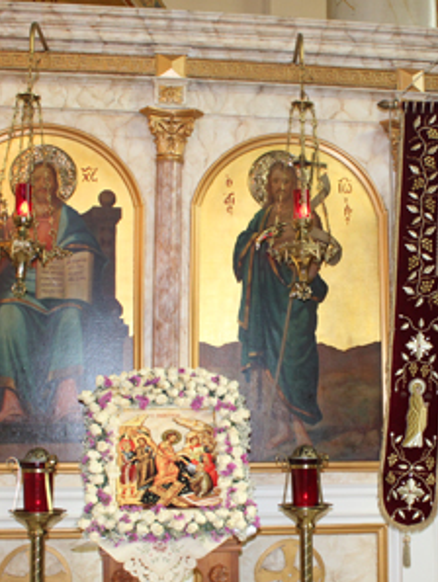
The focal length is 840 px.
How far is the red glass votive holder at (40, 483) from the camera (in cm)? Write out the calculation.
Edge pixels: (37, 446), (37, 512)
Physical size ~ 37.8 cm
Size in the image = 512 - 446 = 66 px
Distance = focal length * physical size / size in the image = 840 * 37.8 / 66 = 481.1 cm
